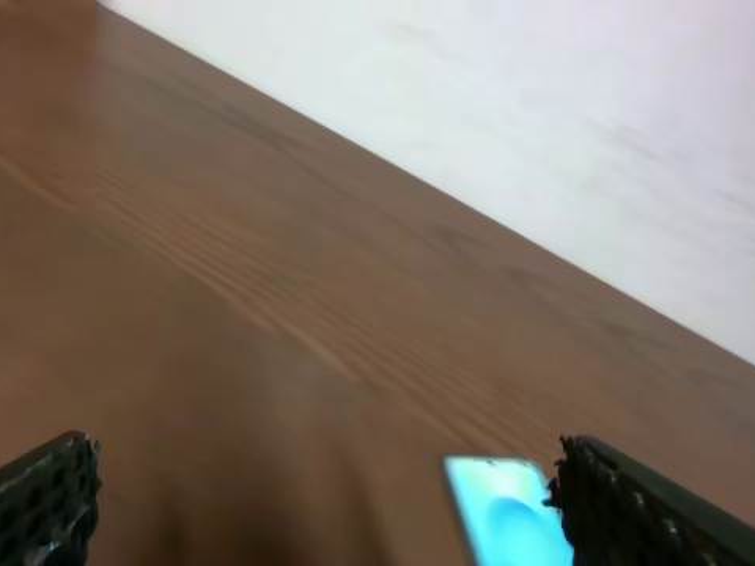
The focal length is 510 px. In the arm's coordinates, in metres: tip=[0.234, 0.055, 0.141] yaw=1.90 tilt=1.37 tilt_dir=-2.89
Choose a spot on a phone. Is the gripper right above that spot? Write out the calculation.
Phone: at (513, 527)
Where the gripper would land: below the image
Error right in the image: about 0.167 m
Error up in the image: about 0.083 m
Image right, in the arm's axes = (cos(yaw), sin(yaw)) = (cos(1.90), sin(1.90)) = (-0.323, 0.946)
Image up, in the arm's axes = (-sin(yaw), cos(yaw)) = (-0.946, -0.323)
Move = error right * image right + error up * image up = 0.167 * (-0.323, 0.946) + 0.083 * (-0.946, -0.323) = (-0.132, 0.131) m
Goal = tip + move = (0.234, 0.055) + (-0.132, 0.131) = (0.102, 0.186) m
Distance to move = sqrt((-0.132)^2 + 0.131^2) = 0.186 m
Lined up (within 0.02 m)? 0.186 >= 0.02, so no
